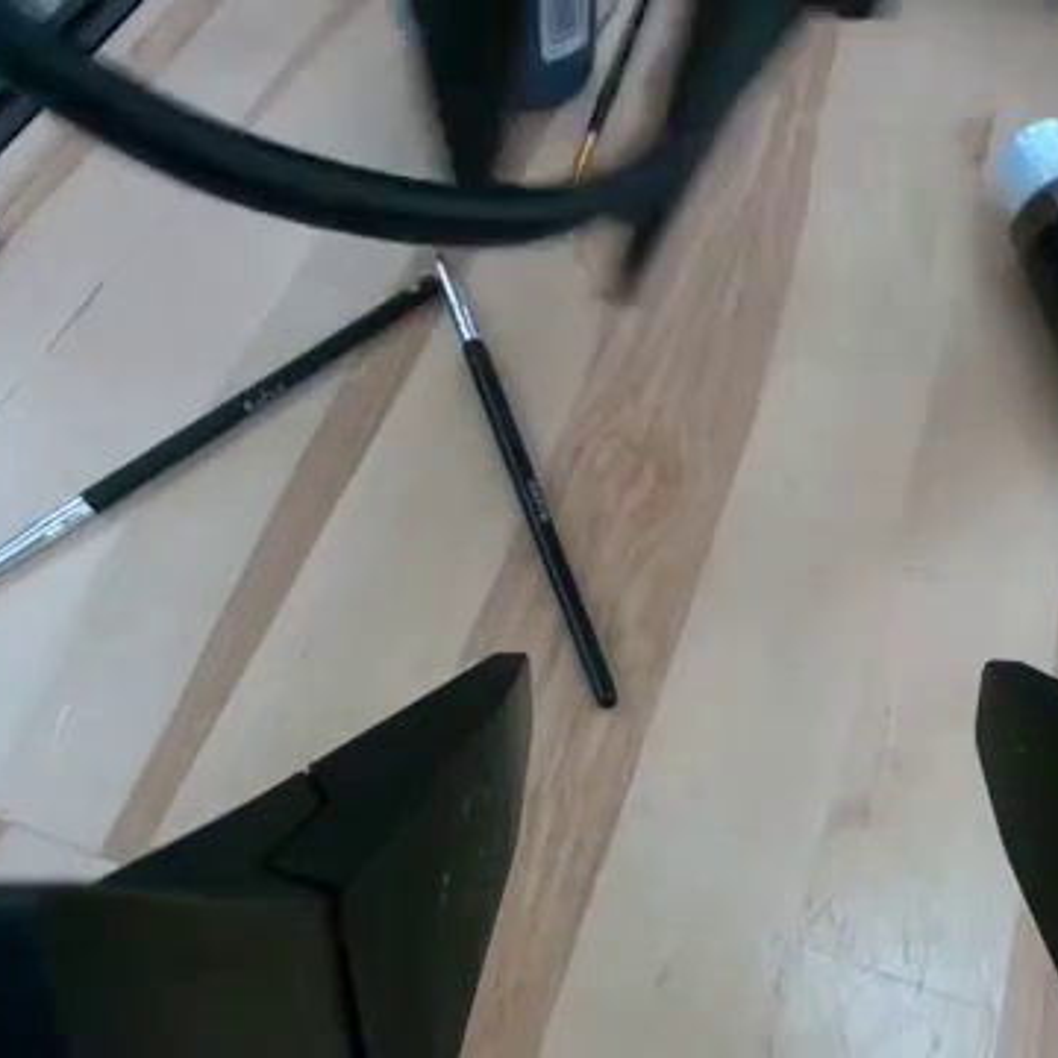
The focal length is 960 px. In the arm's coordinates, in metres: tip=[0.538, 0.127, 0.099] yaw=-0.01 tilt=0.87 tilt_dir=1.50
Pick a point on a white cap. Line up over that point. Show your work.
White cap: pixel (1047, 160)
Going straight down, the gripper lands at: (678, 865)
Gap right in the image ~ 0.101 m
Gap up in the image ~ 0.185 m
Image right, in the arm's axes = (cos(yaw), sin(yaw)) = (cos(-0.01), sin(-0.01)) = (1.000, -0.010)
Image up, in the arm's axes = (-sin(yaw), cos(yaw)) = (0.010, 1.000)
Move = gap right * image right + gap up * image up = 0.101 * (1.000, -0.010) + 0.185 * (0.010, 1.000) = (0.103, 0.184) m
New position = tip + move = (0.538, 0.127) + (0.103, 0.184) = (0.641, 0.311) m
Distance to move = sqrt(0.103**2 + 0.184**2) = 0.211 m
Already lined up (within 0.02 m)? 0.211 >= 0.02, so no
